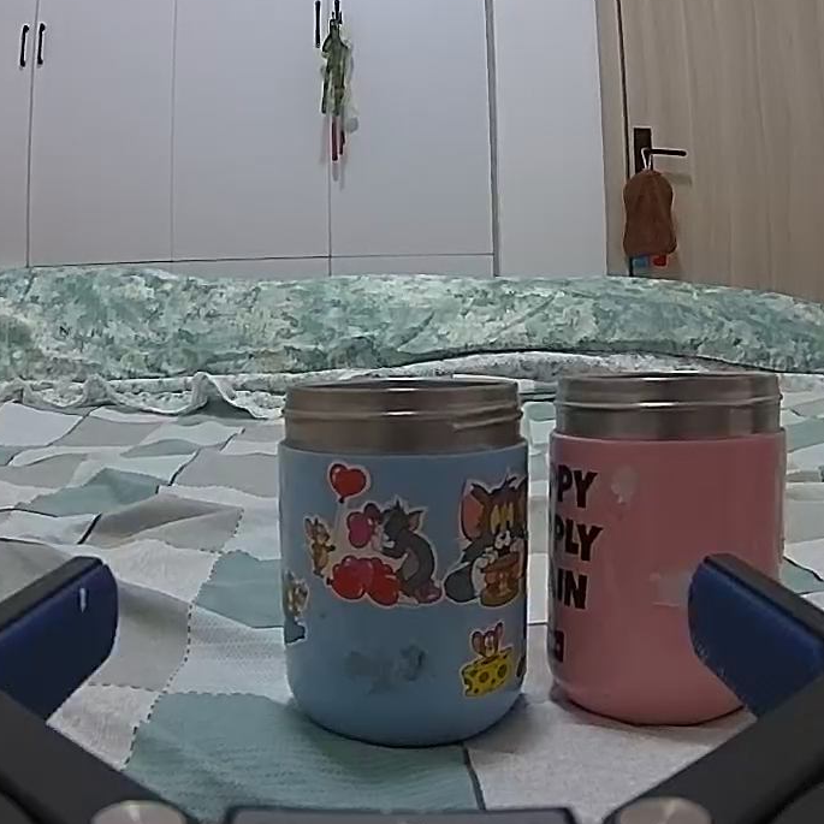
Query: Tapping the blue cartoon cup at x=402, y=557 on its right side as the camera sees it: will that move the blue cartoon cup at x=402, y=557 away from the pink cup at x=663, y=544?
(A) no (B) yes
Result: B
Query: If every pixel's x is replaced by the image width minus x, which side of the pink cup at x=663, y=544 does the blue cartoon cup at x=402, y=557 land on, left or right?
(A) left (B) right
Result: B
